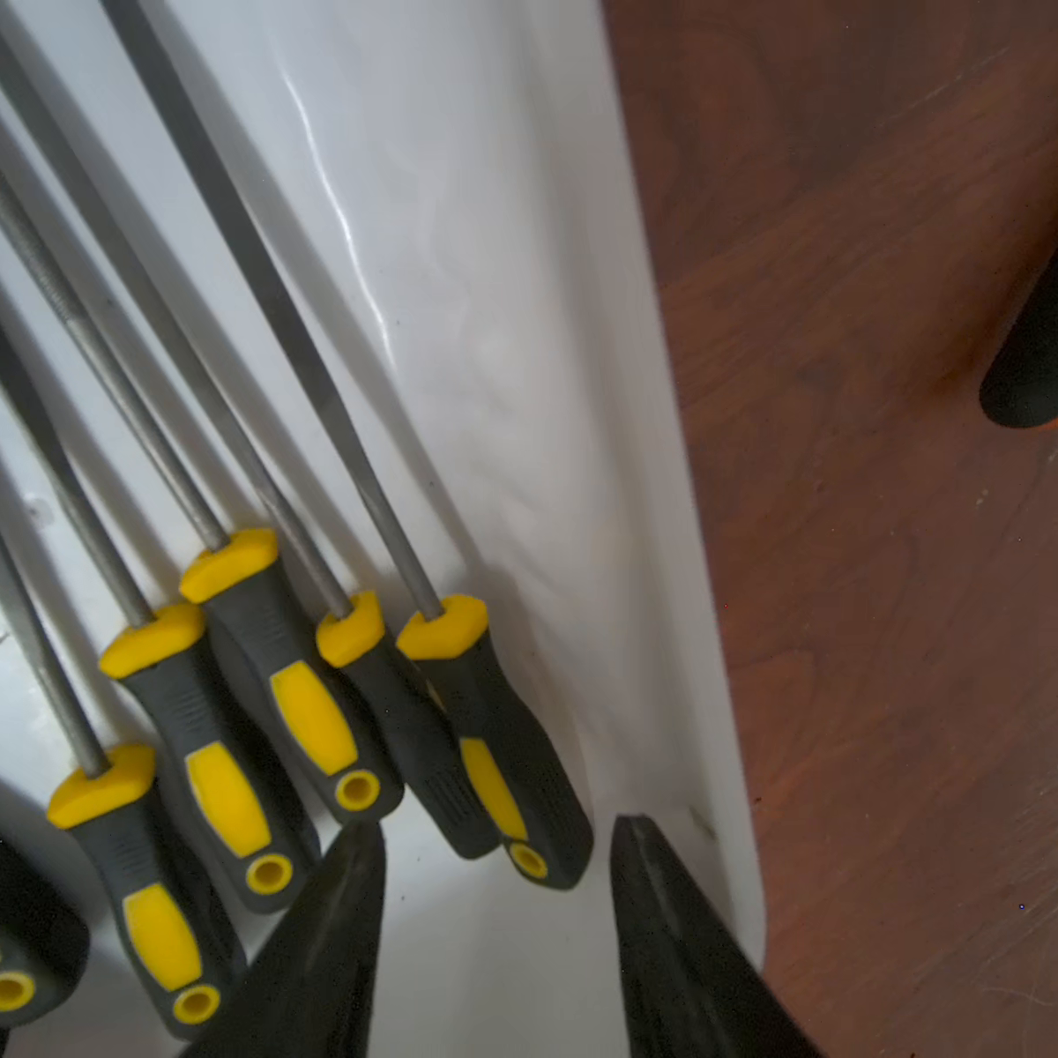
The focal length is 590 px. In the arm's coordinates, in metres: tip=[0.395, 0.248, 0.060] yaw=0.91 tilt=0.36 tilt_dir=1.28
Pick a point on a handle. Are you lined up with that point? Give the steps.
Handle: pixel (516, 773)
Where the gripper would land: (472, 761)
Error right in the picture: about 0.007 m
Error up in the picture: about -0.003 m
Picture right, in the arm's axes = (cos(yaw), sin(yaw)) = (cos(0.91), sin(0.91)) = (0.614, 0.790)
Picture up, in the arm's axes = (-sin(yaw), cos(yaw)) = (-0.790, 0.614)
Move = error right * picture right + error up * picture up = 0.007 * (0.614, 0.790) + (-0.003) * (-0.790, 0.614) = (0.007, 0.004) m
Goal = tip + move = (0.395, 0.248) + (0.007, 0.004) = (0.402, 0.252) m
Length of the move = sqrt(0.007^2 + 0.004^2) = 0.008 m
Lined up (within 0.02 m)? 0.008 < 0.02, so yes
